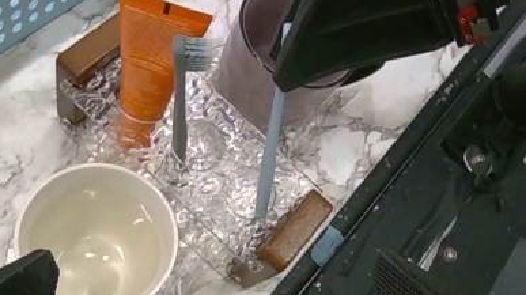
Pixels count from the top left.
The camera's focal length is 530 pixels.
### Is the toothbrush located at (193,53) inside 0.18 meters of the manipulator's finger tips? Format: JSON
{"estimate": true}

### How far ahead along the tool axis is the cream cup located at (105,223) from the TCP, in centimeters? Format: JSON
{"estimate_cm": 12.4}

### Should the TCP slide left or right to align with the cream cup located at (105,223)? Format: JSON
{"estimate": "left"}

